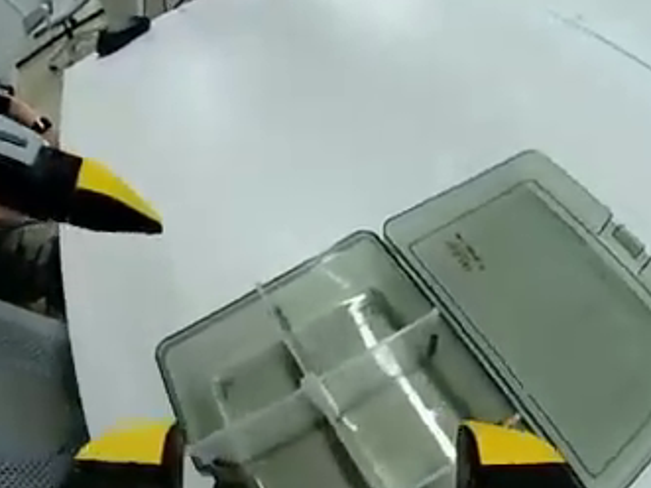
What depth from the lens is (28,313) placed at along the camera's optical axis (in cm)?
23.1

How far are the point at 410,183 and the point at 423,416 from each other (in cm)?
14.8

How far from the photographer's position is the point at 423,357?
0.192 m

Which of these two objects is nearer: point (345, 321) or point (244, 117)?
point (345, 321)

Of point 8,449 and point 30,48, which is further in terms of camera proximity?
point 30,48

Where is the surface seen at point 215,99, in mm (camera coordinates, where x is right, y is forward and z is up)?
(-106, 376, 141)

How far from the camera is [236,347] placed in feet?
0.661

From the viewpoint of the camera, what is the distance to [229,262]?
257mm

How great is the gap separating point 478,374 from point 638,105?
304 mm

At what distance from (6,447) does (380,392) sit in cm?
22.6

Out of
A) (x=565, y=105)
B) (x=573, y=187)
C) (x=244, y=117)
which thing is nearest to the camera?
(x=573, y=187)

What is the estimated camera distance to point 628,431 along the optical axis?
5.18 inches

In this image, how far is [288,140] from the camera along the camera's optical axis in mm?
316

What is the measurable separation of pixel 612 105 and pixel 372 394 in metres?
0.310

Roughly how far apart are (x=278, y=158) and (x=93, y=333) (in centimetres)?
18.4

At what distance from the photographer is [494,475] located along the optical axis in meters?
0.078

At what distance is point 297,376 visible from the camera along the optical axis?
203mm

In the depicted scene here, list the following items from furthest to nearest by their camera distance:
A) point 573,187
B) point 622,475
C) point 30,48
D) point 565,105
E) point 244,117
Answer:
point 30,48 → point 244,117 → point 565,105 → point 573,187 → point 622,475

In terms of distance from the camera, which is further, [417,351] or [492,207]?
[492,207]

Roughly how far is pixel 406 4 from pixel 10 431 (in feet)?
1.846

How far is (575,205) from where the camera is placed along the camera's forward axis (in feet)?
0.678

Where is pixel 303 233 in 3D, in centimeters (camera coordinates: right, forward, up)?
(-1.3, 26.0, 0.7)

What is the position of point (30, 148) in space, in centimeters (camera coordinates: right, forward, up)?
(-12.8, 14.5, 4.2)
